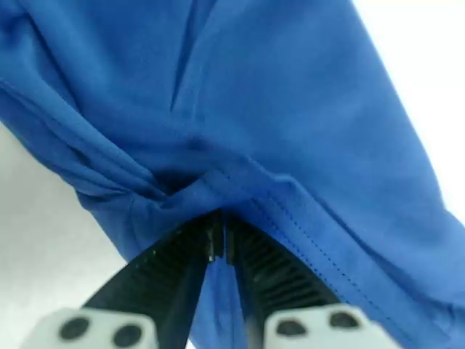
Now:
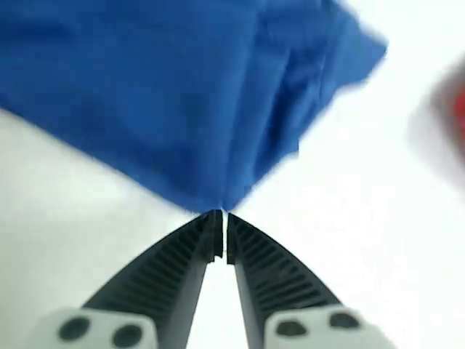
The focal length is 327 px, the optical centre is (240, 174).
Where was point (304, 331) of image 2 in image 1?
on the gripper
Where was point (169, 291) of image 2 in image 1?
on the gripper
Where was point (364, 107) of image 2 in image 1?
out of view
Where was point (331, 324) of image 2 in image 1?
on the gripper
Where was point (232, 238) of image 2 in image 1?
on the gripper
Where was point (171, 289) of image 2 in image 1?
on the gripper
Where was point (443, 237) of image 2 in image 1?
out of view
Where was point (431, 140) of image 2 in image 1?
out of view
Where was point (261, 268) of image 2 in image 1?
on the gripper
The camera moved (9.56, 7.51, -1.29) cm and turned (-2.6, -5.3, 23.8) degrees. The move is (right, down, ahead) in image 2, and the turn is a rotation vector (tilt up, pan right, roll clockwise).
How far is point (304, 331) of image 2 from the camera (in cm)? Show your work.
Match in image 1: it moves with the camera, so can't triangulate
Estimated depth ≈ 7.3 cm
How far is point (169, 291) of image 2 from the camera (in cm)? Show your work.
Match in image 1: it moves with the camera, so can't triangulate
Estimated depth ≈ 8.8 cm
